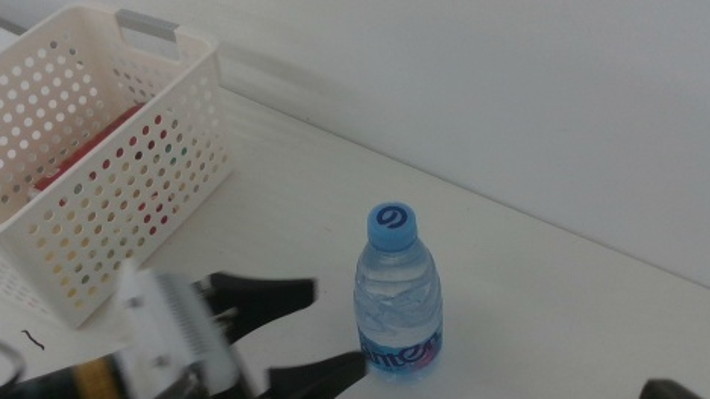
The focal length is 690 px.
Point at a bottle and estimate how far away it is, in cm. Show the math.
Pixel: (398, 304)
Endpoints: (354, 288), (440, 288)
Apparent size = 440 − 354 = 86 px
Physical size ≈ 6.1 cm
Depth = focal length × physical size / apparent size = 690 × 6.1 / 86 = 48.9 cm
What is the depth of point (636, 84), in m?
0.50
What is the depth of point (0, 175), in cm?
66.1
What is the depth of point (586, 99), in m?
0.53
